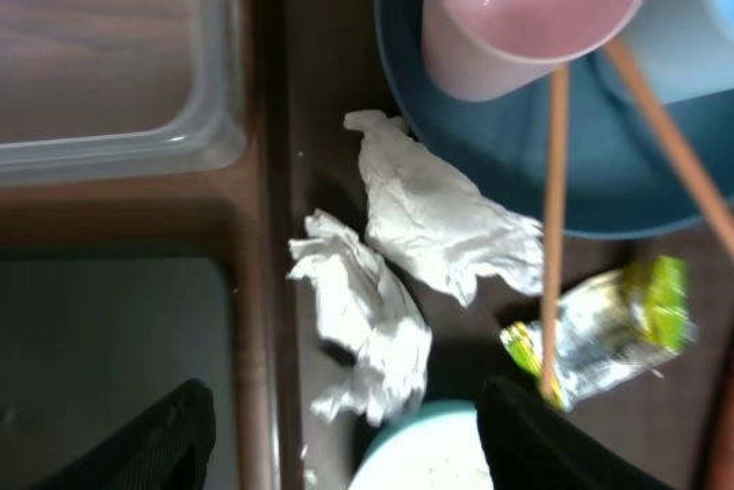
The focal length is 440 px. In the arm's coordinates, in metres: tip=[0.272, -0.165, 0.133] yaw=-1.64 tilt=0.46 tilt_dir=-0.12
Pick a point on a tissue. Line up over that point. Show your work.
Tissue: at (451, 237)
Going straight down, the gripper lands at: (332, 316)
Offset right in the image ≈ 0.055 m
Offset up in the image ≈ 0.039 m
Image right, in the arm's axes = (cos(yaw), sin(yaw)) = (cos(-1.64), sin(-1.64)) = (-0.069, -0.998)
Image up, in the arm's axes = (-sin(yaw), cos(yaw)) = (0.998, -0.069)
Move = offset right · image right + offset up · image up = 0.055 · (-0.069, -0.998) + 0.039 · (0.998, -0.069) = (0.035, -0.058) m
New position = tip + move = (0.272, -0.165) + (0.035, -0.058) = (0.307, -0.223) m
Distance to move = √(0.035² + (-0.058)²) = 0.068 m
Lined up already (within 0.02 m)? 0.068 ≥ 0.02, so no
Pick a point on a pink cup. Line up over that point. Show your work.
Pink cup: at (496, 41)
Going straight down, the gripper lands at: (332, 316)
Offset right in the image ≈ 0.055 m
Offset up in the image ≈ 0.106 m
Image right, in the arm's axes = (cos(yaw), sin(yaw)) = (cos(-1.64), sin(-1.64)) = (-0.069, -0.998)
Image up, in the arm's axes = (-sin(yaw), cos(yaw)) = (0.998, -0.069)
Move = offset right · image right + offset up · image up = 0.055 · (-0.069, -0.998) + 0.106 · (0.998, -0.069) = (0.102, -0.062) m
New position = tip + move = (0.272, -0.165) + (0.102, -0.062) = (0.374, -0.227) m
Distance to move = √(0.102² + (-0.062)²) = 0.119 m
Lined up already (within 0.02 m)? 0.119 ≥ 0.02, so no
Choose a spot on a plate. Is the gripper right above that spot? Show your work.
Plate: at (630, 202)
Going straight down, the gripper lands at: (332, 316)
Offset right in the image ≈ 0.145 m
Offset up in the image ≈ 0.058 m
Image right, in the arm's axes = (cos(yaw), sin(yaw)) = (cos(-1.64), sin(-1.64)) = (-0.069, -0.998)
Image up, in the arm's axes = (-sin(yaw), cos(yaw)) = (0.998, -0.069)
Move = offset right · image right + offset up · image up = 0.145 · (-0.069, -0.998) + 0.058 · (0.998, -0.069) = (0.048, -0.149) m
New position = tip + move = (0.272, -0.165) + (0.048, -0.149) = (0.320, -0.314) m
Distance to move = √(0.048² + (-0.149)²) = 0.157 m
Lined up (within 0.02 m)? 0.157 ≥ 0.02, so no
